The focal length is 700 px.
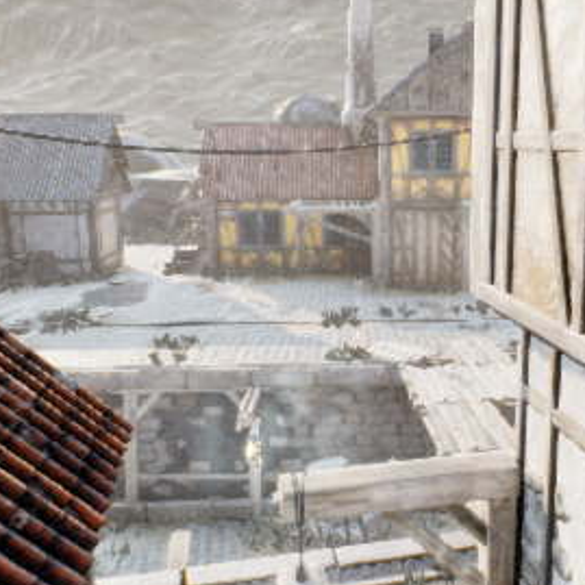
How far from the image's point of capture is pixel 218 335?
18.9m

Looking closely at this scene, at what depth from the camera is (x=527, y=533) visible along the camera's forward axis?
4436mm

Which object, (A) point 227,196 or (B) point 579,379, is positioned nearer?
(B) point 579,379

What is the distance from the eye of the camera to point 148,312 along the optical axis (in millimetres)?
21865

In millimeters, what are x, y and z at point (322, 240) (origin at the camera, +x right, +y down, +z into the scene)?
(1322, -2047, 26931)

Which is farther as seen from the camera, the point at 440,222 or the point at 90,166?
the point at 90,166

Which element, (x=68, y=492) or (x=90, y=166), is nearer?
(x=68, y=492)

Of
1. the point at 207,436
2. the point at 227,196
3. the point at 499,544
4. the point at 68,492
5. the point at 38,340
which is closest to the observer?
the point at 68,492

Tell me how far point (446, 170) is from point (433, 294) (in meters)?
4.23

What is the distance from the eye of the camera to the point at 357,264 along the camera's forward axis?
26566 mm

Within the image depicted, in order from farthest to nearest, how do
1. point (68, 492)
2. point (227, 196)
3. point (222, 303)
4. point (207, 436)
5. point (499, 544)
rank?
1. point (227, 196)
2. point (222, 303)
3. point (207, 436)
4. point (499, 544)
5. point (68, 492)

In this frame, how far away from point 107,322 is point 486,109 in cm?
1755

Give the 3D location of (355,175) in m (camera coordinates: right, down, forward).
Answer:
(2.56, -4.57, 26.67)

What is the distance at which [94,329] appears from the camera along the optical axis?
2016 cm

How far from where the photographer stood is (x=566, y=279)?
10.8ft

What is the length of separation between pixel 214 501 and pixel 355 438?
11.3ft

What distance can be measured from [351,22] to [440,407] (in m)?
19.2

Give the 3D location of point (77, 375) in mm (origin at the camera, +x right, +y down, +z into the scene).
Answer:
(-4574, 1779, 16188)

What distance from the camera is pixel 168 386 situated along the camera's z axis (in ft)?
52.7

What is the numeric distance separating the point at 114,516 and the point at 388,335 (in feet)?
25.3

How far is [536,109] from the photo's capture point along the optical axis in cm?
355

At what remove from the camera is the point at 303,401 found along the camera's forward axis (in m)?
16.0

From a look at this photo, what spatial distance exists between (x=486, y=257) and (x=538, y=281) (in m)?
0.68
